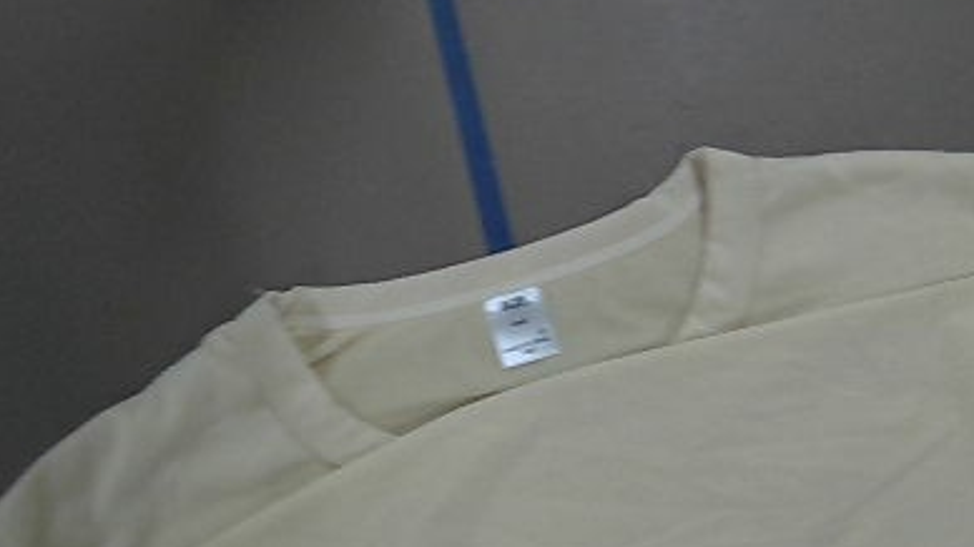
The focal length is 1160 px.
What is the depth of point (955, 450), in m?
0.391
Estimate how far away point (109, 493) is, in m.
0.410
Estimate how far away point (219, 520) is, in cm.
40.5
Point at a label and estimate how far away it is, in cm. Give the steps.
Position in the image: (518, 319)
Opposite edges: (511, 294), (531, 362)
Size in pixels = √((531 - 511)² + (362 - 294)²) = 71 px
Physical size ≈ 2.5 cm
Depth = focal length · physical size / size in pixels = 1160 · 2.5 / 71 = 40.8 cm
